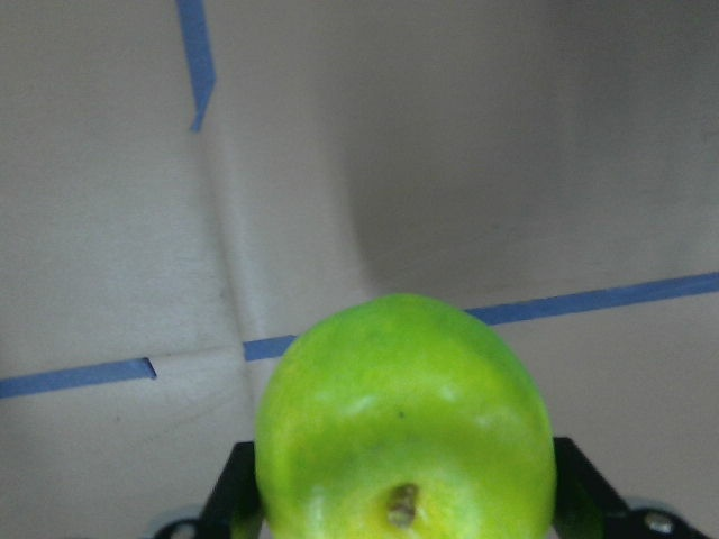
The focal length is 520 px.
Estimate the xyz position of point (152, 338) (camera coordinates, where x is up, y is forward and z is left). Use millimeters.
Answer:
(-31, 236, 94)

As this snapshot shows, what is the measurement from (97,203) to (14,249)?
0.04 m

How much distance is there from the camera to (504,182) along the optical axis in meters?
0.22

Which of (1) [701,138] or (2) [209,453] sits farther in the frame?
(2) [209,453]

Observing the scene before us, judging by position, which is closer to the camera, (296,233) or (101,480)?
(296,233)

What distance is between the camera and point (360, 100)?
0.21 m

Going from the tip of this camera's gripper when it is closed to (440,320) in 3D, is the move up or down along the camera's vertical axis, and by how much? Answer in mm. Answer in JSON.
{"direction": "up", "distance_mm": 44}

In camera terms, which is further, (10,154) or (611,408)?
(611,408)

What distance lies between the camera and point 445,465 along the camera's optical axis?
0.396 feet

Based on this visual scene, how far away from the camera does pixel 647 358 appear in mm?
254

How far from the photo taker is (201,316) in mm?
234

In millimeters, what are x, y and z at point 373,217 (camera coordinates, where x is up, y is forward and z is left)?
(23, 225, -5)

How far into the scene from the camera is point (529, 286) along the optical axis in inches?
9.41

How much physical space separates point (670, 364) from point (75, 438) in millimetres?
290

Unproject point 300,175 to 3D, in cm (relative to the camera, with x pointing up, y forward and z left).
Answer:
(3.9, 21.8, 2.6)

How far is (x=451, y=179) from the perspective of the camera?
22.2cm

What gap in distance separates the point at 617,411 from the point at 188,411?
0.21 metres

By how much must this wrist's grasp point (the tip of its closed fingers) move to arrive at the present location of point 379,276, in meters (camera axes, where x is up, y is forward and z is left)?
(0.054, 0.073, 0.004)

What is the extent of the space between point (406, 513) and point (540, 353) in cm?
14.8

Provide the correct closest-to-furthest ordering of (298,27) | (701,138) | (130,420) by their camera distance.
1. (298,27)
2. (701,138)
3. (130,420)

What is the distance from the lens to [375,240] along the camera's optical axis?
8.98 inches

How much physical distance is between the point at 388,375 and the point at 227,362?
0.14 metres

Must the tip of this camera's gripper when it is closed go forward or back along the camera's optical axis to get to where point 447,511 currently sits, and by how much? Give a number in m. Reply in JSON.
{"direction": "back", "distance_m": 0.038}

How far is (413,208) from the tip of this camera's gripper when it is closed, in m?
0.11

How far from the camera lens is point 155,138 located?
0.688ft

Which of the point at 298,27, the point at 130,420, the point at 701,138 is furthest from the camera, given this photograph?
the point at 130,420

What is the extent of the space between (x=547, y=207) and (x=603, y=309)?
0.06m
